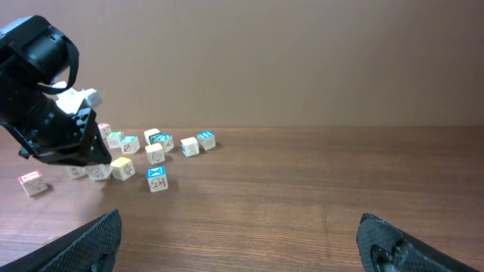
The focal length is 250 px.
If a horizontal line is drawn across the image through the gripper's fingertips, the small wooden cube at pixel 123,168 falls above it.
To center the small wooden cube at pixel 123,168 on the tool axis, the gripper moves 21.7 cm left and 17.3 cm down.
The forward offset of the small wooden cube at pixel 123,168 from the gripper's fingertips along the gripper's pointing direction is 31.1 cm.
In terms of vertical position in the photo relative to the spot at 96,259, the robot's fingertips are further up.
